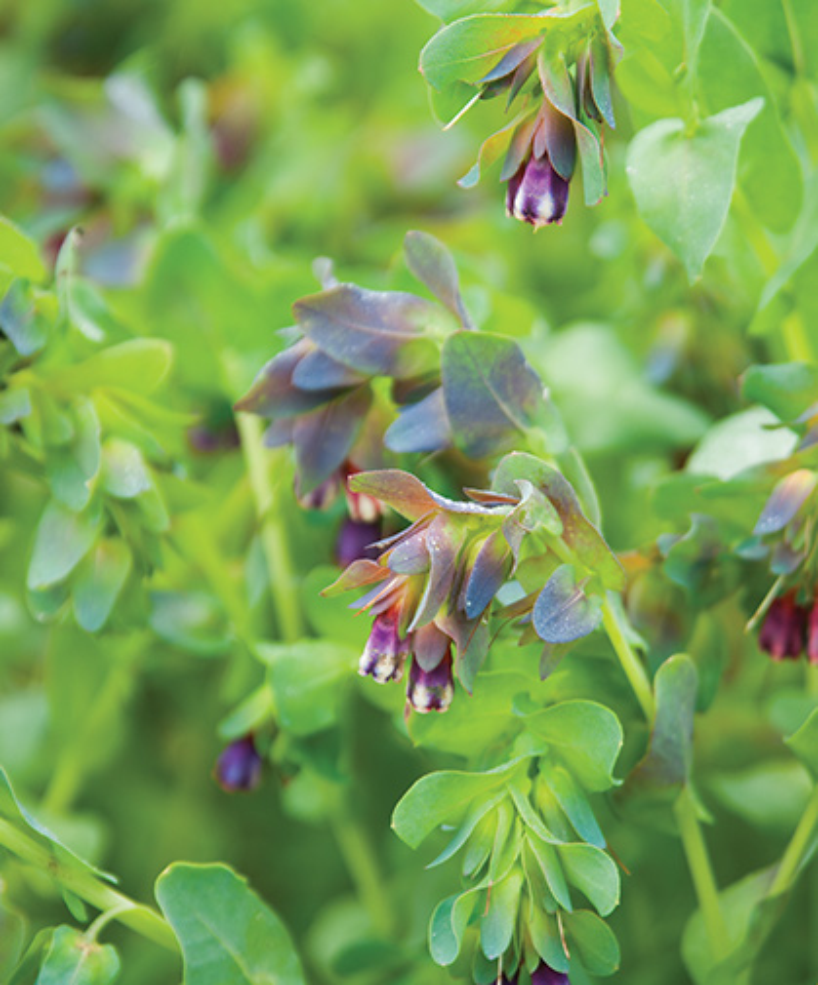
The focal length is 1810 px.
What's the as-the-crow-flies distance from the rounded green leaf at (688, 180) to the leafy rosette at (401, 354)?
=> 7.9 centimeters
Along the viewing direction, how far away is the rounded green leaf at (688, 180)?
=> 42.9 centimeters
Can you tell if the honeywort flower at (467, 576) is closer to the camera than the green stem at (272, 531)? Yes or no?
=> yes
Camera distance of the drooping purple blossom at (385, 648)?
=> 39.1 centimeters
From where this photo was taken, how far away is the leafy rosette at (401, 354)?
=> 43.5 centimeters
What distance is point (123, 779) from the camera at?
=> 61.7 centimeters
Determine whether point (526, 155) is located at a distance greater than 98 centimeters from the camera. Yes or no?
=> no
